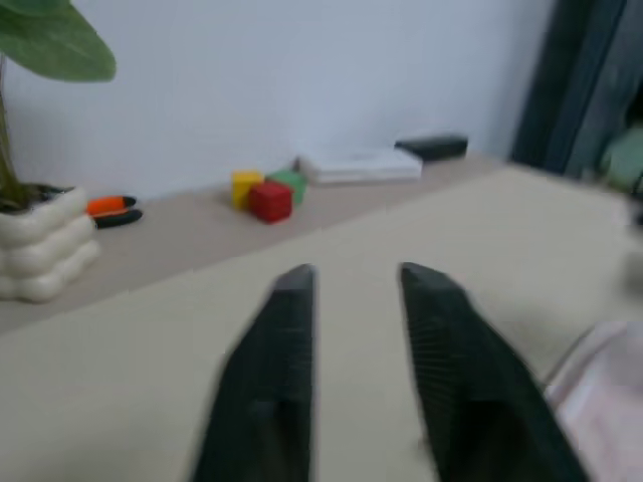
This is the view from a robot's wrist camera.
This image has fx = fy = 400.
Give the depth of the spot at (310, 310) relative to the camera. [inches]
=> 3.2 inches.
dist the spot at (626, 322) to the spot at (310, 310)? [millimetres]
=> 400 millimetres.
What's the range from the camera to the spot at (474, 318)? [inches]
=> 2.8 inches.
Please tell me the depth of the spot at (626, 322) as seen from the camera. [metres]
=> 0.358 metres.
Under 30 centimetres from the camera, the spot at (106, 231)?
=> No.
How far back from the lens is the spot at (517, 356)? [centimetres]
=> 6.5 centimetres.
